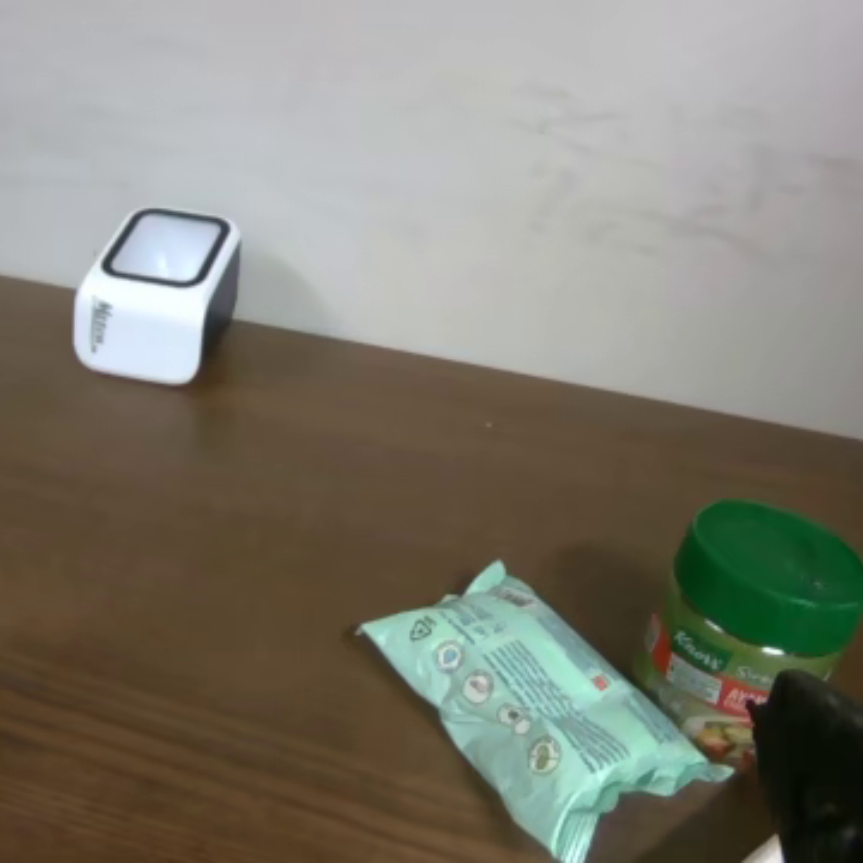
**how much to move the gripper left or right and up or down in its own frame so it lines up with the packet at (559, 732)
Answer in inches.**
right by 2.7 inches, down by 5.2 inches

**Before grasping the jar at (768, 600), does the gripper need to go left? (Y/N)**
N

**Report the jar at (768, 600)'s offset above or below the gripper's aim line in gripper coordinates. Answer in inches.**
down by 3.7 inches

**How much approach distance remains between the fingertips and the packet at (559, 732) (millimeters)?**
126 millimeters

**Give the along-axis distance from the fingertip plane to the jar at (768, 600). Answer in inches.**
5.9 inches

